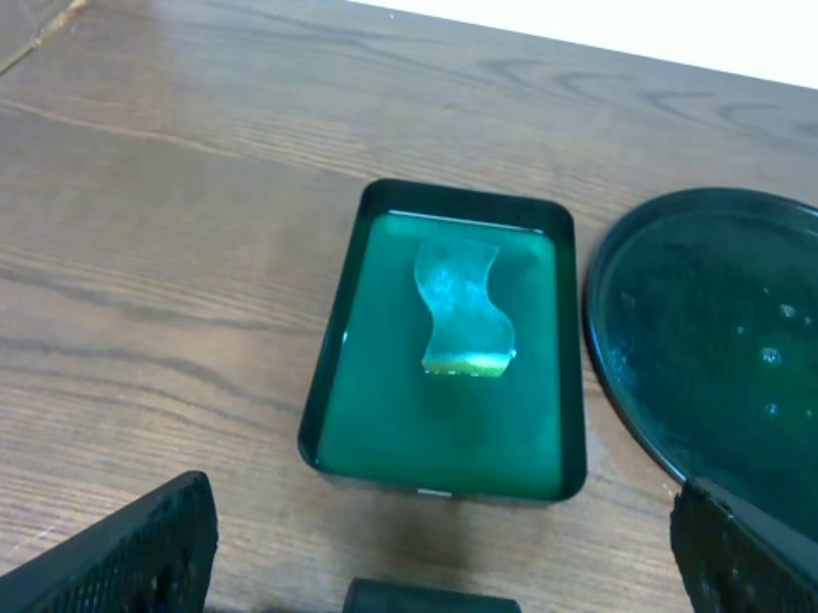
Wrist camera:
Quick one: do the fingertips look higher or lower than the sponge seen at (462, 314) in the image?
lower
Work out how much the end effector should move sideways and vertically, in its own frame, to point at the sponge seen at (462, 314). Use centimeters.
right by 1.4 cm and down by 12.3 cm
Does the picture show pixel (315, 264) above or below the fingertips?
above
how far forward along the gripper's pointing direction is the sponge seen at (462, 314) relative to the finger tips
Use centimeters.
31.5 cm
